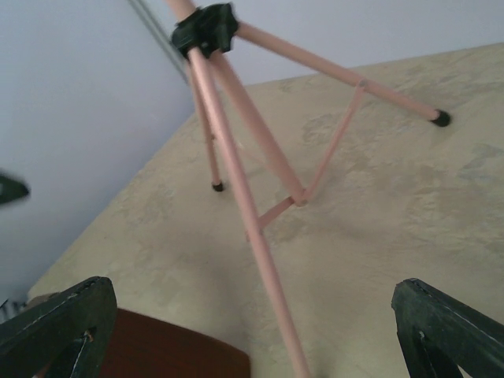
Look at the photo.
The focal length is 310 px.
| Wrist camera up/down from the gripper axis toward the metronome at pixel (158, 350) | down |
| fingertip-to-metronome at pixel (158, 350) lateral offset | left: 77 millimeters |
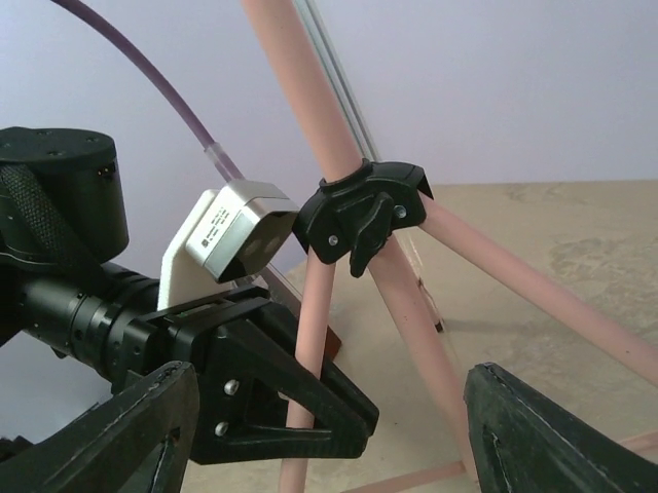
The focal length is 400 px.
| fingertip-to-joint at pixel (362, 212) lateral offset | right: 13 millimeters |
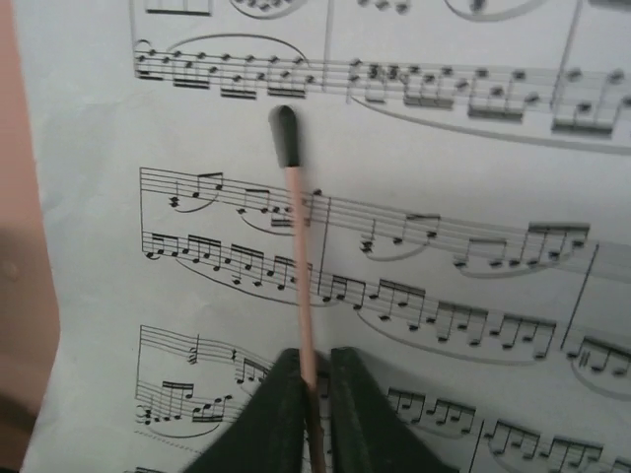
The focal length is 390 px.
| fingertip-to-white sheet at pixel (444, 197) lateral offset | right: 23 millimeters |
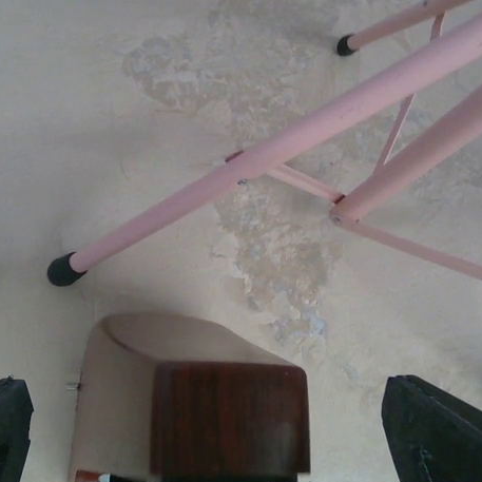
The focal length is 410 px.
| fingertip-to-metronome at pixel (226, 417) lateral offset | right: 4 millimeters |
